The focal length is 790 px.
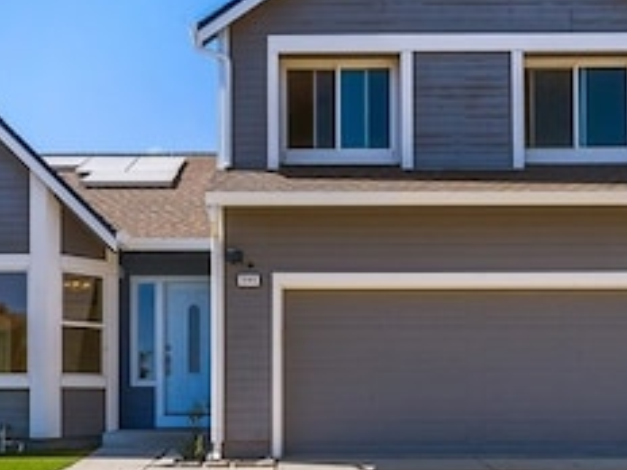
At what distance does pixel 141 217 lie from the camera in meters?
13.4

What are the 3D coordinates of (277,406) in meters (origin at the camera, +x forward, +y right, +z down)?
(10.37, -0.50, 2.30)

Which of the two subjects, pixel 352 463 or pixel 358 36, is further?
pixel 358 36

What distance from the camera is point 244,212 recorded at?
10.6 meters

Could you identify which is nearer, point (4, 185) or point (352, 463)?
point (352, 463)

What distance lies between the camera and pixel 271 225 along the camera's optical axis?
10.6 m

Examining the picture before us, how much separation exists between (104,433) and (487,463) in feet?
19.5

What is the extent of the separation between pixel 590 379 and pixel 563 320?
2.92ft

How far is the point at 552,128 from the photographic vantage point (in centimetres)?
1221

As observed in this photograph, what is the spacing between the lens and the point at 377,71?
1223cm

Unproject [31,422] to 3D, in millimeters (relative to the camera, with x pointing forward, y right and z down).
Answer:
(11509, -4276, 2832)

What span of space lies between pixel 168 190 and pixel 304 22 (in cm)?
436

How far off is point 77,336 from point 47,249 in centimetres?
143

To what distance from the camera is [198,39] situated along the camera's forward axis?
39.3 feet

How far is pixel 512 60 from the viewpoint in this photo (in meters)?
12.0

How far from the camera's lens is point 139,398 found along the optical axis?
12.8 m

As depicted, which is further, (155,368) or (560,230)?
(155,368)

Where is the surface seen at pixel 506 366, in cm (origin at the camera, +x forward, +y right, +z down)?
(1080, 260, 180)

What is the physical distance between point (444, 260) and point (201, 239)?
4051 mm

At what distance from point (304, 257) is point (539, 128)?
4219mm

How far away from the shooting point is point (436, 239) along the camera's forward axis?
10.8 m
